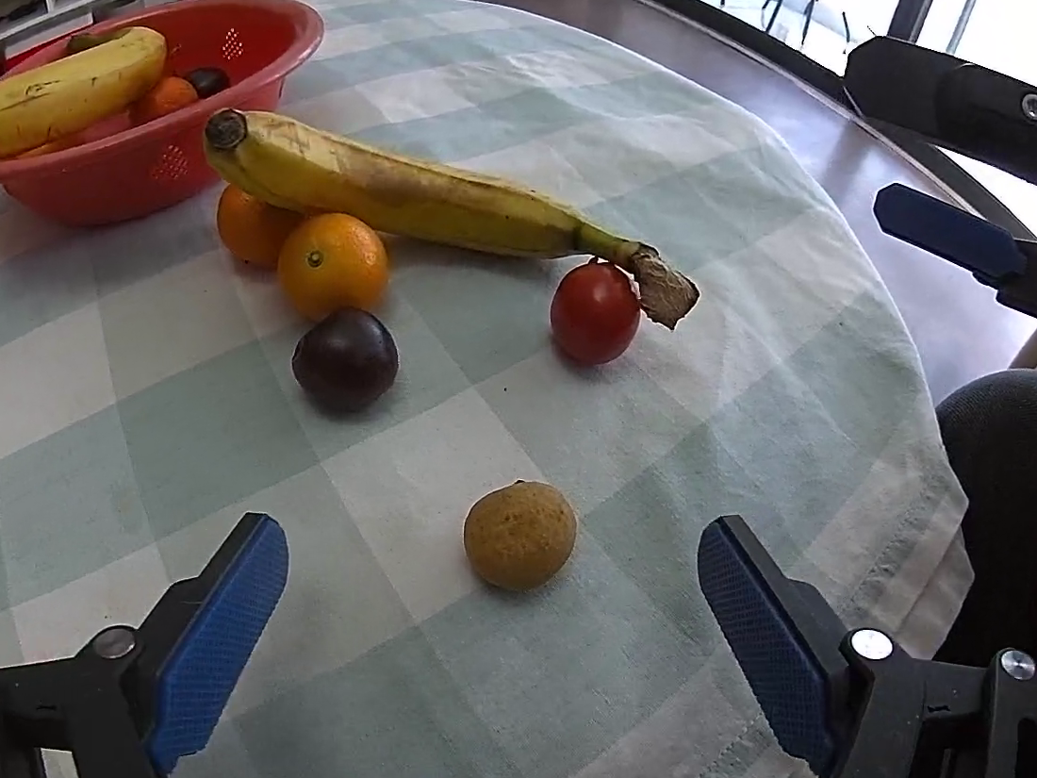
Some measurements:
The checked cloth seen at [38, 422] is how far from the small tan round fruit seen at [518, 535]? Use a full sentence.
The distance separating the small tan round fruit seen at [518, 535] and the checked cloth seen at [38, 422] is roughly 16.1 cm.
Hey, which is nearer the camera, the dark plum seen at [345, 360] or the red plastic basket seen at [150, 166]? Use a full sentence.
Between the dark plum seen at [345, 360] and the red plastic basket seen at [150, 166], the one that comes first in depth is the dark plum.
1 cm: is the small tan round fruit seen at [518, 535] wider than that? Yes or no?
yes
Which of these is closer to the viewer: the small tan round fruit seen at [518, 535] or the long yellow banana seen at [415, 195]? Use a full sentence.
Of the small tan round fruit seen at [518, 535] and the long yellow banana seen at [415, 195], the shallower in depth is the small tan round fruit.
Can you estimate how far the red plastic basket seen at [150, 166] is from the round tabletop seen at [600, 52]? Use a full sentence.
A straight line from the round tabletop seen at [600, 52] to the red plastic basket seen at [150, 166] would be 32.0 cm long.
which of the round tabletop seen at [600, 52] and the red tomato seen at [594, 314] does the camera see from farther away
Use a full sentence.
Of the pair the round tabletop seen at [600, 52] and the red tomato seen at [594, 314], the one farther out is the round tabletop.
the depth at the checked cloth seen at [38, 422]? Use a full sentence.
The picture puts the checked cloth seen at [38, 422] at a depth of 15.2 cm.
